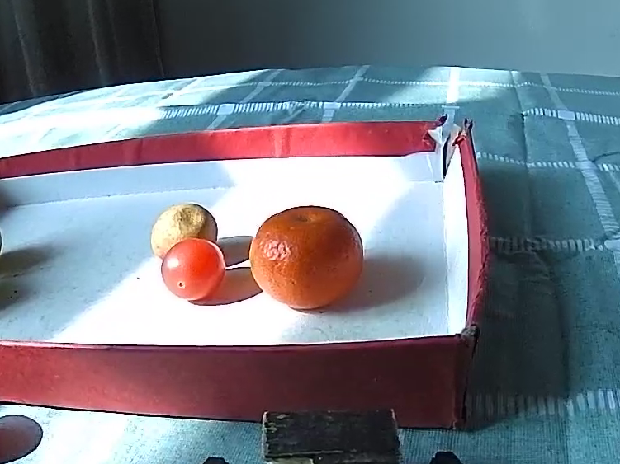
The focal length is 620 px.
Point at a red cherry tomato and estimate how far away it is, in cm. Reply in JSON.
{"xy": [195, 264], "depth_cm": 24.3}
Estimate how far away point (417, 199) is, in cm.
31.1
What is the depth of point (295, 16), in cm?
111.3
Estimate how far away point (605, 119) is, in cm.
41.9
